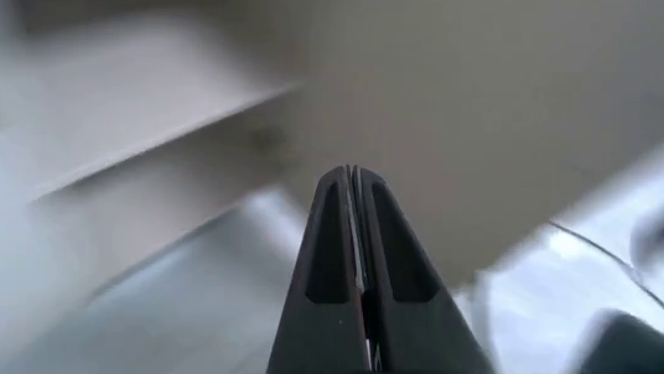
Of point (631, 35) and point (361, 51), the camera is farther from point (361, 51).
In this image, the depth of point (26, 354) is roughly 64.2 centimetres.
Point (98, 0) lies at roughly 58.1 centimetres from the camera.
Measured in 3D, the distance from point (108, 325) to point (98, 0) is 54.0 centimetres.
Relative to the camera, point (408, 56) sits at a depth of 49.5 centimetres.
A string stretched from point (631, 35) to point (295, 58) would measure 40.2 centimetres.
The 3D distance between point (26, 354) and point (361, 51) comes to 71.8 centimetres.
